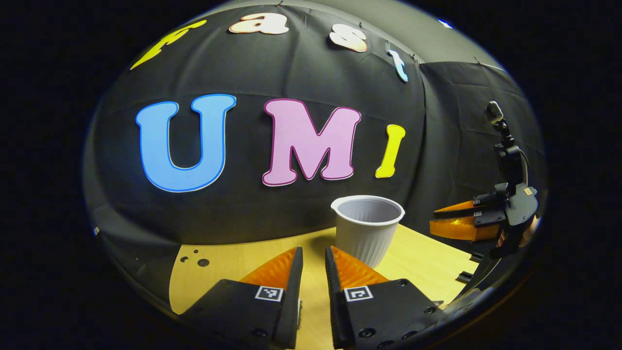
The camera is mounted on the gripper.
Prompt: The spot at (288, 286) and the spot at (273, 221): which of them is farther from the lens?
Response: the spot at (273, 221)

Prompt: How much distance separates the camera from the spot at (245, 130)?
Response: 35.5 cm

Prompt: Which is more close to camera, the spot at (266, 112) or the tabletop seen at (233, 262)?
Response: the spot at (266, 112)

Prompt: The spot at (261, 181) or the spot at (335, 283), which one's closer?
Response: the spot at (335, 283)

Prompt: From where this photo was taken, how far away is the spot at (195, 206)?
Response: 35.3 cm

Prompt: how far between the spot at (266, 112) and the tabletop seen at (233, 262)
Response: 55.9 cm

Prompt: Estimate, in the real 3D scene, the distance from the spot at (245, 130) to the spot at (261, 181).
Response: 16.9 cm

